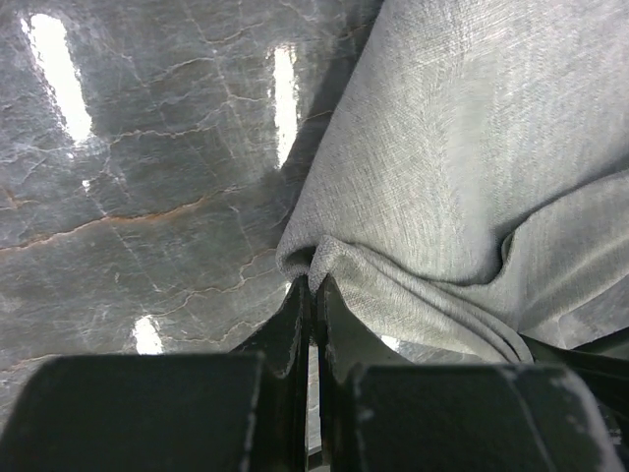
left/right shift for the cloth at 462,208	right by 6.8cm
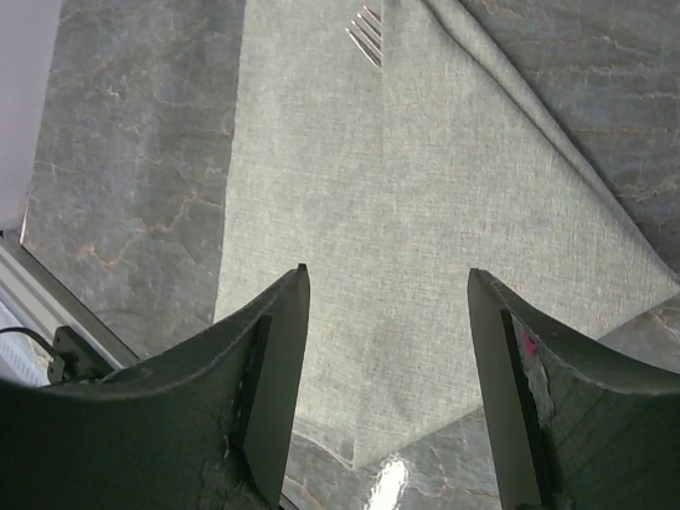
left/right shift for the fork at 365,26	left by 1.6cm
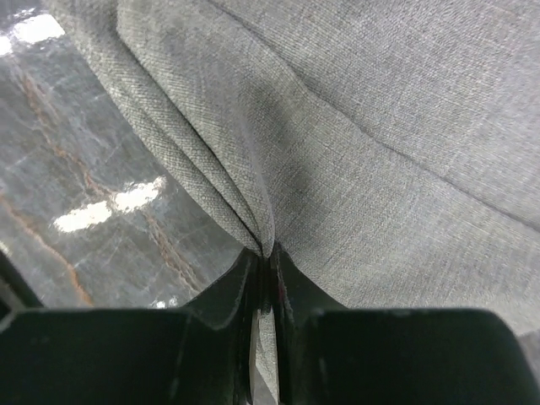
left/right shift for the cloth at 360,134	right by 4.2cm
